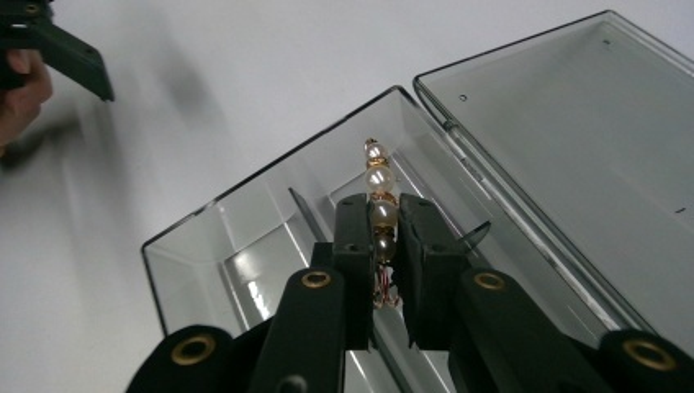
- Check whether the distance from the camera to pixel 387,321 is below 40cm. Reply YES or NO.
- YES
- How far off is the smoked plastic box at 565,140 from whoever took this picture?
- 16.4cm or so.
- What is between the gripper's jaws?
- A piece strung with pearl-like beads and gold-coloured details is between the jaws.
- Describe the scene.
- A black gripper holds a beaded piece with pearl-like beads and gold-coloured details above an open, see-through plastic box. The box sits on a plain white surface with its lid open to the right. At the upper left, part of a hand is visible beside another black device.
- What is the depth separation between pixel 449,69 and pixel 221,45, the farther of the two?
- It's 5.4cm deeper.
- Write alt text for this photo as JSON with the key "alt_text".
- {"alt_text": "Black gripper jaws holding a pearl-beaded ornament over an open clear plastic box on a white surface"}
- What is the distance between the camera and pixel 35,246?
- Estimated at 21.5cm.
